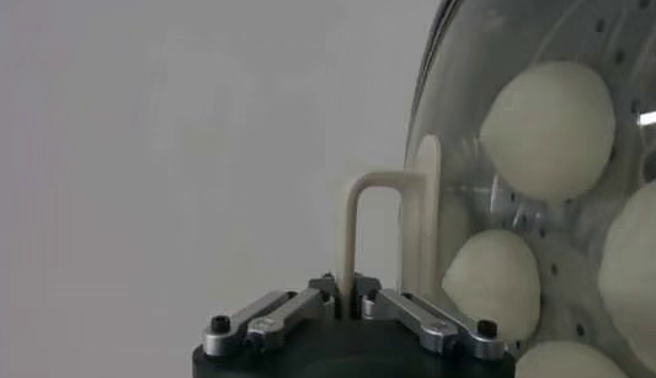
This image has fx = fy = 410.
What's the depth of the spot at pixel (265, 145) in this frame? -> I'd say 19.6 inches.
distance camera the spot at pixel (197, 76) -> I'd say 19.3 inches.
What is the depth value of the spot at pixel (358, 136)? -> I'd say 20.0 inches.
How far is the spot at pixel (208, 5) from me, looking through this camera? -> Maybe 19.5 inches.
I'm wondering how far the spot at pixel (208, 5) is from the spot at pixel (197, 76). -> Just about 3.6 inches.
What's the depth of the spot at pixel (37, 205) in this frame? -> The depth is 18.6 inches.
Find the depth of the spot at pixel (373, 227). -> That's 20.1 inches.
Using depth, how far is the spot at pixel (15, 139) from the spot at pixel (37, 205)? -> My estimate is 3.2 inches.
